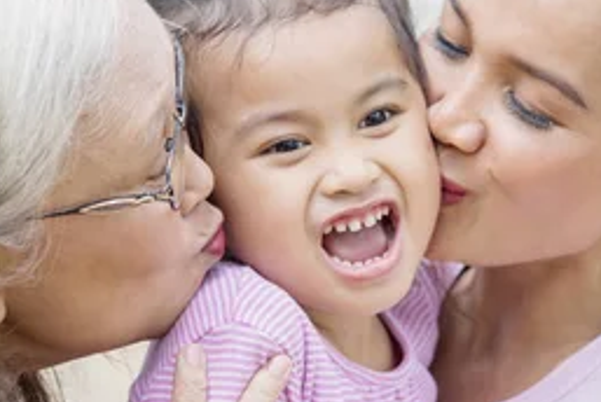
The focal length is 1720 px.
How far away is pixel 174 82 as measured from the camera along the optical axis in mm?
2223

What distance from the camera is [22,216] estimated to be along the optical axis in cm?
205

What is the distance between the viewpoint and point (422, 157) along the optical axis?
7.79ft

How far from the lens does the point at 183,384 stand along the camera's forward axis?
2.22 m

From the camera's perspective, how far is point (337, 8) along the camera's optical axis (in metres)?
2.38

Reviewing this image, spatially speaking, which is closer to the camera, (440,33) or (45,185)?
(45,185)

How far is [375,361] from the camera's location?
2.49 metres

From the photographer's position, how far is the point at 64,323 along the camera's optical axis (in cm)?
223

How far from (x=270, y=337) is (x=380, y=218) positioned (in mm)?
249

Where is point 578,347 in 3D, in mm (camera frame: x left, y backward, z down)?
(-413, -2536, 217)

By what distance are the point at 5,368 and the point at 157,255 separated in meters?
0.27

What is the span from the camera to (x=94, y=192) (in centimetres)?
214

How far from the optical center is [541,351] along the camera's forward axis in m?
2.55

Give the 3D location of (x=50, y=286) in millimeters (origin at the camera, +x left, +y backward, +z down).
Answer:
(316, -2192, 108)

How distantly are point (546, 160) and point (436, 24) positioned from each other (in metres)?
0.31

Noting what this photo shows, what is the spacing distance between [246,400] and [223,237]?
27 cm

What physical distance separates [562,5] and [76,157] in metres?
0.72

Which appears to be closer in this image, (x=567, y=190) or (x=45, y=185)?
(x=45, y=185)

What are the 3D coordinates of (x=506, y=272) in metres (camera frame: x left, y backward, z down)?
(-0.32, -2.66, 0.11)

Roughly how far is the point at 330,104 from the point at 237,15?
7.1 inches

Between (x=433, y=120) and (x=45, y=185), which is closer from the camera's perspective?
(x=45, y=185)
